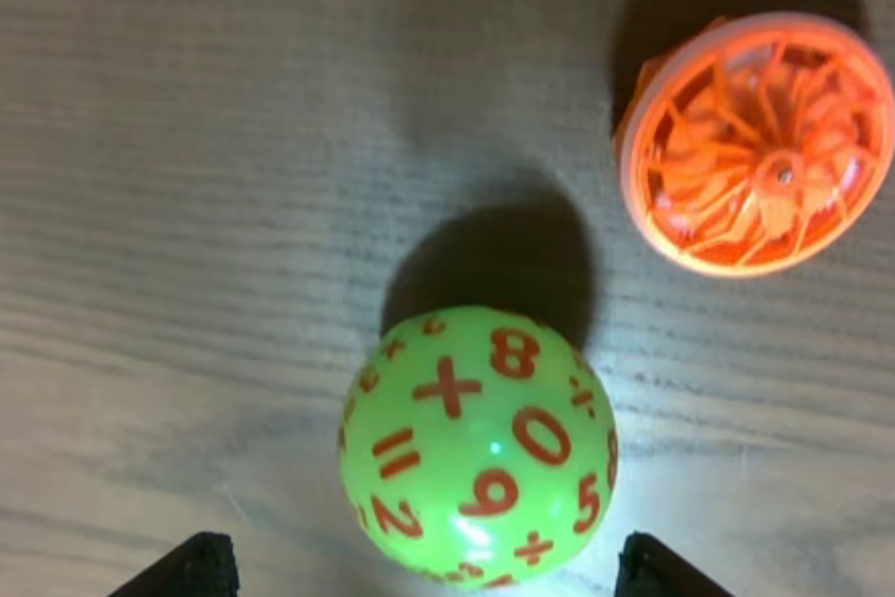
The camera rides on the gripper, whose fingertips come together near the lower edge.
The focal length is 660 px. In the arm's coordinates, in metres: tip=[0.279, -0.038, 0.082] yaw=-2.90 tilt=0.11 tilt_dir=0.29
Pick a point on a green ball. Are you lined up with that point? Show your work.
Green ball: pixel (480, 448)
Going straight down, the gripper lands at: (428, 421)
Gap right in the picture ≈ 0.010 m
Gap up in the picture ≈ -0.004 m
Picture right, in the arm's axes = (cos(yaw), sin(yaw)) = (cos(-2.90), sin(-2.90)) = (-0.971, -0.239)
Picture up, in the arm's axes = (-sin(yaw), cos(yaw)) = (0.239, -0.971)
Move = gap right × picture right + gap up × picture up = 0.010 × (-0.971, -0.239) + (-0.004) × (0.239, -0.971) = (-0.011, 0.001) m
Goal = tip + move = (0.279, -0.038) + (-0.011, 0.001) = (0.268, -0.037) m
Length of the move = √((-0.011)² + 0.001²) = 0.011 m
Lined up (within 0.02 m)? 0.011 < 0.02, so yes
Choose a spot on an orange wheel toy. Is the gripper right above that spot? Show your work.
Orange wheel toy: pixel (756, 144)
Going straight down, the gripper lands at: (428, 421)
Gap right in the picture ≈ 0.061 m
Gap up in the picture ≈ 0.050 m
Picture right, in the arm's axes = (cos(yaw), sin(yaw)) = (cos(-2.90), sin(-2.90)) = (-0.971, -0.239)
Picture up, in the arm's axes = (-sin(yaw), cos(yaw)) = (0.239, -0.971)
Move = gap right × picture right + gap up × picture up = 0.061 × (-0.971, -0.239) + 0.050 × (0.239, -0.971) = (-0.047, -0.063) m
Goal = tip + move = (0.279, -0.038) + (-0.047, -0.063) = (0.232, -0.101) m
Length of the move = √((-0.047)² + (-0.063)²) = 0.079 m
Lined up (within 0.02 m)? 0.079 ≥ 0.02, so no
